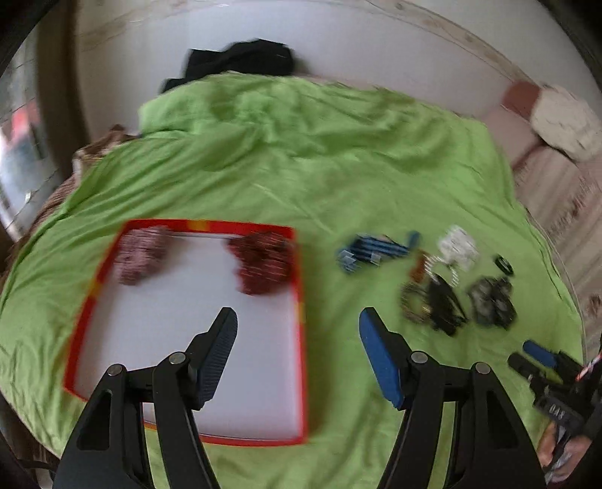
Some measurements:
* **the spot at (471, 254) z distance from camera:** 13.1 in
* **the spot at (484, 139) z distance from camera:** 17.3 in
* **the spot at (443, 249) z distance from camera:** 13.6 in
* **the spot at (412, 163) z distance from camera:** 19.2 in
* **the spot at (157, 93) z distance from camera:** 24.5 in
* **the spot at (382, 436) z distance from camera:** 6.6 in
